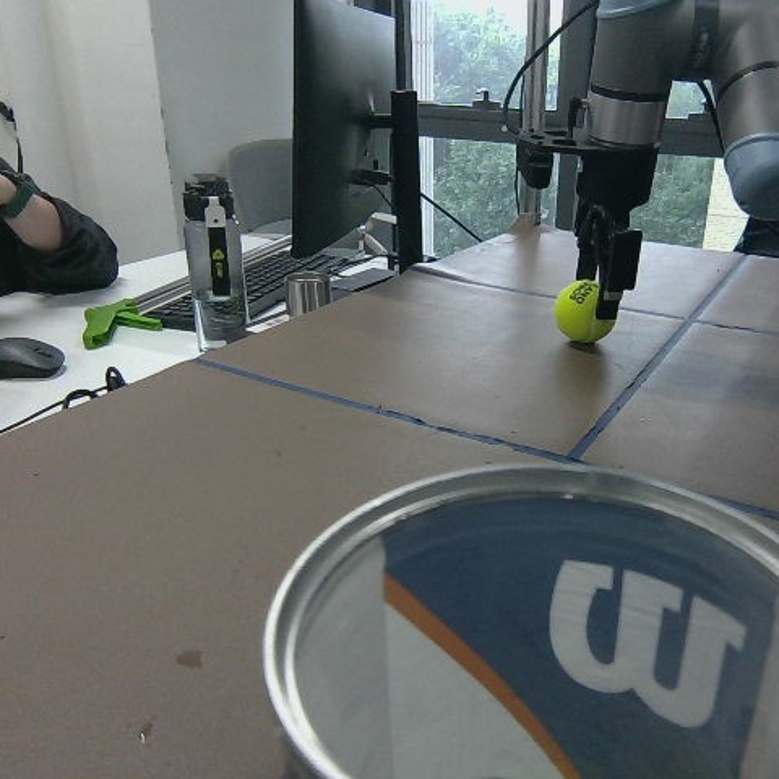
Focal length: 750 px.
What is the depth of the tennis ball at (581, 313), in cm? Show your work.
Physical size ≈ 6.5 cm
Edges: (569, 286), (594, 342)
Size in pixels = √((594 - 569)² + (342 - 286)²) = 61 px
Distance from the camera = focal length × physical size / size in pixels = 750 × 6.5 / 61 = 79.9 cm
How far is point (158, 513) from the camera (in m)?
0.494
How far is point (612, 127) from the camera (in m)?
0.670
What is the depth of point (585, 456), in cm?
58.2
